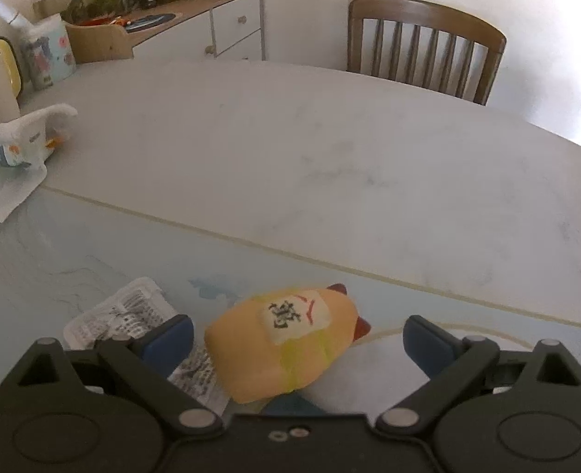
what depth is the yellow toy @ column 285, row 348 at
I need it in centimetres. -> 13.7
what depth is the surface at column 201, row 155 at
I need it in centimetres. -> 29.9
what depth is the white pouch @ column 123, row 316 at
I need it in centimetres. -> 17.7
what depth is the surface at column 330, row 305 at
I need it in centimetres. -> 15.1
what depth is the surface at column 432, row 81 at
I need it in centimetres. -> 90.6
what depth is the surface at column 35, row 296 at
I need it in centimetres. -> 20.1
